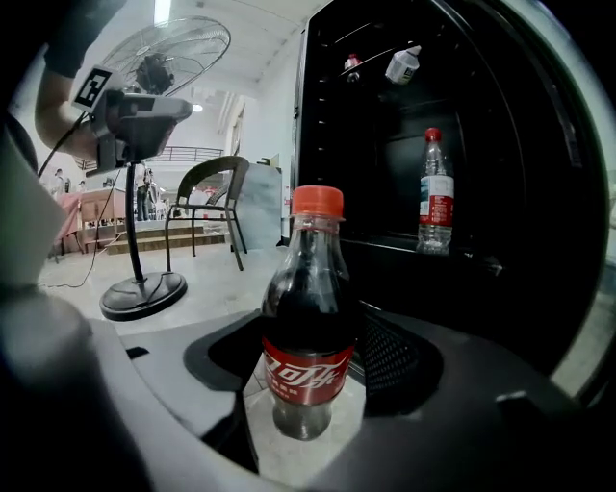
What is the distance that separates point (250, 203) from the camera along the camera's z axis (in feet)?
4.305

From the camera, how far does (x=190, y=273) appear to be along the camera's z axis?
28.16 inches

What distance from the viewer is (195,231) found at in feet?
5.647

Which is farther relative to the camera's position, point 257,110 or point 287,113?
point 257,110

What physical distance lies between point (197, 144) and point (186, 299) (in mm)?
8234

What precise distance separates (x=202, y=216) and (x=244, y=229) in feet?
2.650

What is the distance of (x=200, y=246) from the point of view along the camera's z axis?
4.790 ft

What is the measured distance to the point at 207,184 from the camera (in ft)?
7.752

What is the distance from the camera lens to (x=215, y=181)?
2463 millimetres

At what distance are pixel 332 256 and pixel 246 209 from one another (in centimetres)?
140.2

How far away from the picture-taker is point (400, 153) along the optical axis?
0.383 metres

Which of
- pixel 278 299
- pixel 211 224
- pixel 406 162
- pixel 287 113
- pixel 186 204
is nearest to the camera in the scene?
pixel 278 299

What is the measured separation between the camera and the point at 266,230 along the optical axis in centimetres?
146.1

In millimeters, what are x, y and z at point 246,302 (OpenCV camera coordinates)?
(-243, 235, 509)

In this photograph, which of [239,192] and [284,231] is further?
[284,231]

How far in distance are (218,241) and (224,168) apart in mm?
1240

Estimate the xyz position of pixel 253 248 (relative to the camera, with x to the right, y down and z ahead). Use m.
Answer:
(-0.565, 0.070, 1.396)

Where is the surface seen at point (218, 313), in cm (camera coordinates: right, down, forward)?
(-31.6, 25.0, 42.0)

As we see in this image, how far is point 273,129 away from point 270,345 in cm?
223.7

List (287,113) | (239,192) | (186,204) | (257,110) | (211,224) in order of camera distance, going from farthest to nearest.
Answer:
1. (257,110)
2. (211,224)
3. (287,113)
4. (239,192)
5. (186,204)

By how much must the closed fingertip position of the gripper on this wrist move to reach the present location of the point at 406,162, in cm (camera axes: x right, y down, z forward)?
(31.3, -30.3, 27.0)

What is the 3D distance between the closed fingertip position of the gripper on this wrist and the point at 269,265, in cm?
88.4

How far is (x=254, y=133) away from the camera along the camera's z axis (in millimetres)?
2211

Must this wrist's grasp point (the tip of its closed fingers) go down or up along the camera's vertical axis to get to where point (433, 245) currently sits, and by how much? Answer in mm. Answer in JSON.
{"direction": "up", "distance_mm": 45}

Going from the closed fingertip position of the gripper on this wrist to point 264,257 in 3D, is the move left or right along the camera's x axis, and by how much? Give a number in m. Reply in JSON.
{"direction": "left", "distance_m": 0.364}

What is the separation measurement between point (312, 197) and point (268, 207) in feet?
4.804

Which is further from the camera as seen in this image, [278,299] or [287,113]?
[287,113]
